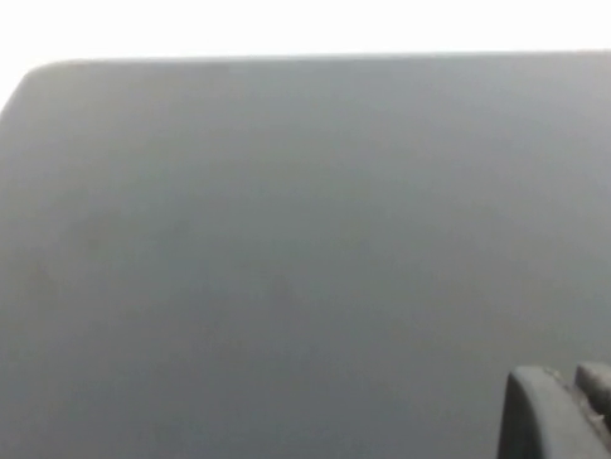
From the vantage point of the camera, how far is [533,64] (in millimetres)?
583

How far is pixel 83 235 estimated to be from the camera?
0.38 m

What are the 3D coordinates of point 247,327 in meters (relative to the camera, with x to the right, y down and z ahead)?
(-0.024, 0.041, 0.321)

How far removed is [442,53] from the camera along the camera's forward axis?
59.3 cm

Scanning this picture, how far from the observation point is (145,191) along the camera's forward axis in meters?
0.42

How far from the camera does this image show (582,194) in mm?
419

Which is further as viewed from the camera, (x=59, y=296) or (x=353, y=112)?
(x=353, y=112)

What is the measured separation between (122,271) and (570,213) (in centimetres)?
22.8

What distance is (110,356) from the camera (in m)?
0.30

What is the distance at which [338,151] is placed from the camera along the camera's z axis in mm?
461

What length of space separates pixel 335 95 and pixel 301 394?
0.29 metres

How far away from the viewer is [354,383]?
0.963 feet

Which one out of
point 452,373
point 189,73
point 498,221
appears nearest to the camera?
point 452,373

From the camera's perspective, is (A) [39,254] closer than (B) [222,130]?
Yes

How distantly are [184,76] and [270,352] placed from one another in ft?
1.00

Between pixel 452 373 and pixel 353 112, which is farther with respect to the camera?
pixel 353 112

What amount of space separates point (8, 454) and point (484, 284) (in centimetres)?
20.9

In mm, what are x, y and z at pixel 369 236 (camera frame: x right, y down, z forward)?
(32, 3, 382)

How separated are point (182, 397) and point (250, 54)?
341mm

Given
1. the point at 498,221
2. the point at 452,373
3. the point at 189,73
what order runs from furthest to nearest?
the point at 189,73, the point at 498,221, the point at 452,373

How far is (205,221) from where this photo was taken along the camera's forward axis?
0.39 metres

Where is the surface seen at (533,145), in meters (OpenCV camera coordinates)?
(0.135, -0.050, 0.464)
